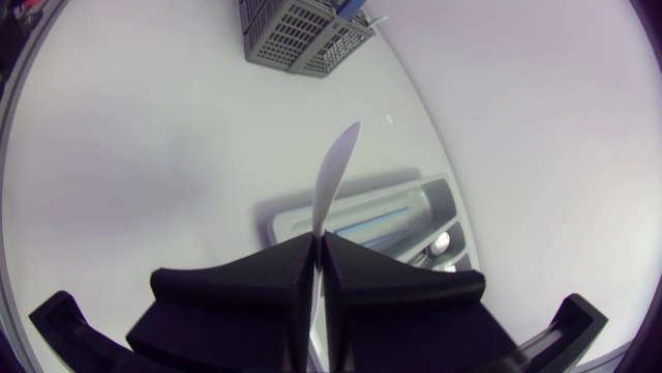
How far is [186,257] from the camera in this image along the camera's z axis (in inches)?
6.49

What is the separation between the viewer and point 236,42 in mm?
283

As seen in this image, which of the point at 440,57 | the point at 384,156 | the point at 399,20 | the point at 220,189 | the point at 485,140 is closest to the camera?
the point at 220,189

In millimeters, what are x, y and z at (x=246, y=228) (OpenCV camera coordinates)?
(-70, 50, 209)

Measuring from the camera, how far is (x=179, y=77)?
0.213 metres

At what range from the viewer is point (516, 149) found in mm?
464

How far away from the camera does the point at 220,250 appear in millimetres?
186

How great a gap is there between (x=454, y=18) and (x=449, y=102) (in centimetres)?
27.9

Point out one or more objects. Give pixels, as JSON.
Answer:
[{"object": "knife", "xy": [336, 165]}]

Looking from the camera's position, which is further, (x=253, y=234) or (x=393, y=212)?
(x=393, y=212)

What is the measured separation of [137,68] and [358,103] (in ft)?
1.170

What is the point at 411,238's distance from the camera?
0.335 metres

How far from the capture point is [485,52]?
1.562ft

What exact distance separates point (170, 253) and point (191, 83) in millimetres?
180

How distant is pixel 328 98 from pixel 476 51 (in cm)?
51.0

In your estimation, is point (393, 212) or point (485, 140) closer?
point (393, 212)

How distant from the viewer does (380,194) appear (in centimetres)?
27.0

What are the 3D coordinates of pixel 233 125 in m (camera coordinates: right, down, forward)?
(-0.096, -0.053, 0.239)
